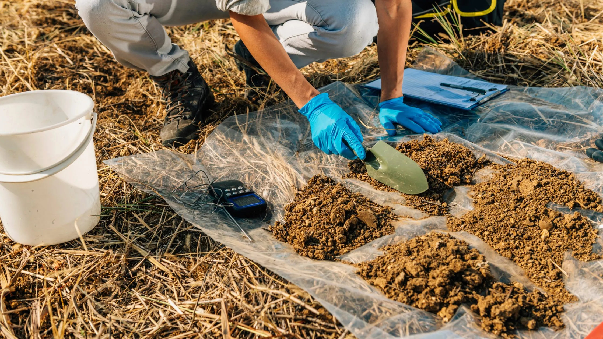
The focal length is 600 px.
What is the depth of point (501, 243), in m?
1.092
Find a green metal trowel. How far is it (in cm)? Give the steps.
Pixel: (394, 169)
Edges: (362, 146), (427, 189)
Span in the image = sqrt((427 - 362)**2 + (189 - 146)**2) = 78 px
True span ~ 15.9 cm
Depth = focal length * true span / span in the image = 600 * 15.9 / 78 = 122.3 cm
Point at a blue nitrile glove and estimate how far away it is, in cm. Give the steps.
Pixel: (406, 117)
Edges: (379, 110), (441, 127)
Span in the image = sqrt((441 - 379)**2 + (127 - 110)**2) = 64 px
True span ~ 15.1 cm
Depth = focal length * true span / span in the image = 600 * 15.1 / 64 = 141.6 cm
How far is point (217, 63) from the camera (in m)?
1.825
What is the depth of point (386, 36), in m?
1.418
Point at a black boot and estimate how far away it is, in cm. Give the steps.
Pixel: (183, 105)
Edges: (179, 145), (189, 60)
Span in the image = sqrt((189 - 179)**2 + (145 - 60)**2) = 86 px
True span ~ 21.8 cm
Depth = focal length * true span / span in the image = 600 * 21.8 / 86 = 152.1 cm
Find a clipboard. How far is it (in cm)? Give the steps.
Pixel: (445, 93)
Edges: (364, 85), (508, 90)
Span in the image = sqrt((508 - 364)**2 + (90 - 85)**2) = 144 px
True span ~ 36.3 cm
Depth = focal length * true span / span in the image = 600 * 36.3 / 144 = 151.2 cm
